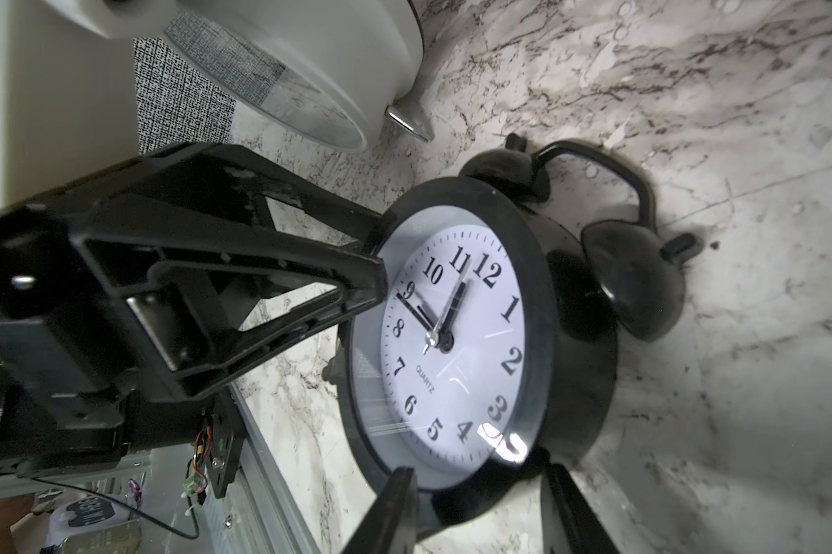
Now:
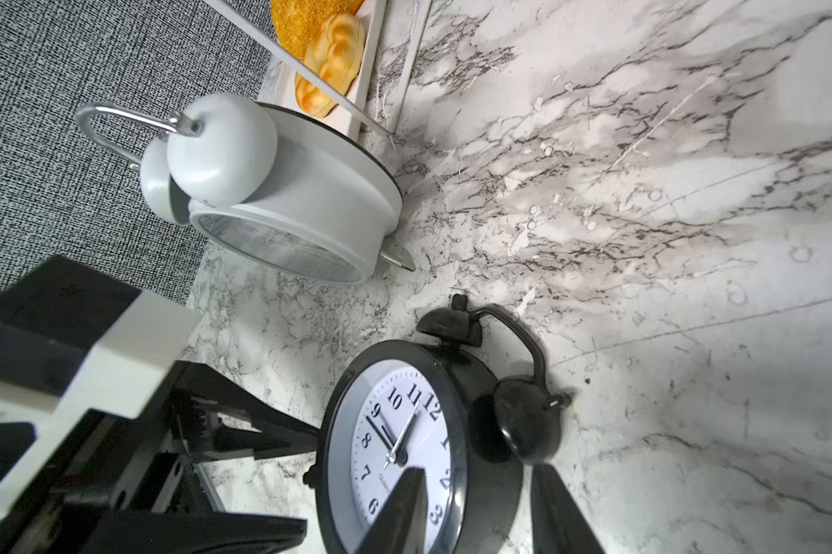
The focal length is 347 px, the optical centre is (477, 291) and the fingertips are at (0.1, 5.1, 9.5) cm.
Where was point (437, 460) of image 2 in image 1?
[496, 339]
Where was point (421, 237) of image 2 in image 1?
[454, 93]
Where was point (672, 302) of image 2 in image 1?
out of view
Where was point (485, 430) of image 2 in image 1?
[564, 296]
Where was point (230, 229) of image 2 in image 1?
[209, 51]
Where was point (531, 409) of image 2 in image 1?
[640, 262]
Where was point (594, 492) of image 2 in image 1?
[721, 404]
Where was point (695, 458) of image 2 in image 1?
out of view
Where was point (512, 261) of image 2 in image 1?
[588, 93]
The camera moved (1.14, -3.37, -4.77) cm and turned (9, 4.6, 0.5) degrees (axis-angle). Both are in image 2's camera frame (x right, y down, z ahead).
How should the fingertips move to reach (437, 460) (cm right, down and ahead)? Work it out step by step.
Same point in image 1: (496, 339)
Lens distortion: small, but non-square pixels can throw off triangulation
Depth by eye ≈ 15.4 cm
Right of the camera ≈ -1.8 cm
Down from the camera ≈ 7.0 cm
Offset = (right, down, depth) - fingertips = (-1.8, 7.0, 15.4) - (0.1, 5.1, 9.5) = (-1.9, 1.9, 5.9) cm
Between the fingers? no
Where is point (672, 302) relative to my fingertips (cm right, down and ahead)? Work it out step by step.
Same point in image 1: out of view, so can't triangulate
Depth by eye ≈ 14.1 cm
Right of the camera = (x - centre x) · depth / focal length = (672 - 477) · 14.1 / 347 = 7.9 cm
Down from the camera = (y - centre y) · depth / focal length = (302 - 291) · 14.1 / 347 = 0.4 cm
Offset = (right, down, depth) - fingertips = (7.9, 0.4, 14.1) - (0.1, 5.1, 9.5) = (7.8, -4.7, 4.6) cm
Between the fingers? no
